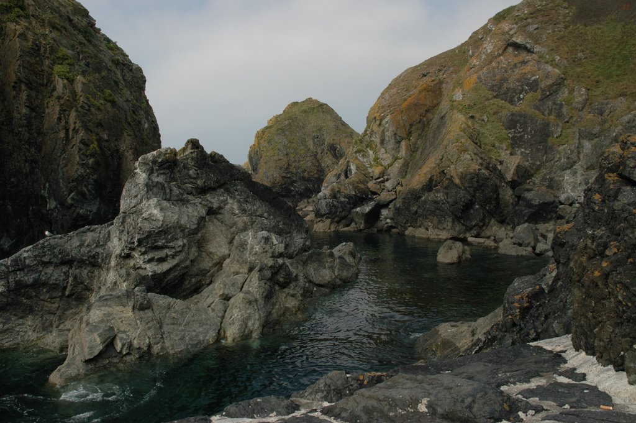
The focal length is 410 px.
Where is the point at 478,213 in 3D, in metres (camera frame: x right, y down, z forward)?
(26.54, 0.31, 67.75)

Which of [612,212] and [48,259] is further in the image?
[48,259]

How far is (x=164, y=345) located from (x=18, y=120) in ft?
120

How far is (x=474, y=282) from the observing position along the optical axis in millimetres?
39219

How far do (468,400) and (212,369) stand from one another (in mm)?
16337

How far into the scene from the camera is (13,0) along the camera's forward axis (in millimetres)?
47031

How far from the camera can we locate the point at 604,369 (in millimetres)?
10102

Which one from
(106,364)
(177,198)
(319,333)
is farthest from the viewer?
(177,198)

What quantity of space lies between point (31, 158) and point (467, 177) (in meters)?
62.3

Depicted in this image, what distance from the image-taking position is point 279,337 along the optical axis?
26984 millimetres

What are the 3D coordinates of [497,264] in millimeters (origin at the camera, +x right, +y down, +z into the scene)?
(20456, 6006, 46625)

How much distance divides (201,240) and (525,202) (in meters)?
50.6

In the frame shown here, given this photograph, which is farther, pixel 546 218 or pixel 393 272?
pixel 546 218

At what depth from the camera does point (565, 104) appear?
246 ft

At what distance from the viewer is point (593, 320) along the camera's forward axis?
36.3 ft

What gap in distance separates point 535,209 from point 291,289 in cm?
4527

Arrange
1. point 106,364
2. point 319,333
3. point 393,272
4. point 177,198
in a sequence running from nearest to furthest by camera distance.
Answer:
point 106,364 < point 319,333 < point 177,198 < point 393,272

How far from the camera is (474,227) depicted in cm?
6781

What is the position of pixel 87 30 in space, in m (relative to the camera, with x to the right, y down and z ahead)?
(-32.39, -25.37, 57.53)

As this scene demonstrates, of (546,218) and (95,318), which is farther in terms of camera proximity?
(546,218)

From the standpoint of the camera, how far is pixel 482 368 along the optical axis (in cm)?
1251

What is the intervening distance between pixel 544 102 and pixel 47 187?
270 ft

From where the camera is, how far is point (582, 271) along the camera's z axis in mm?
12898
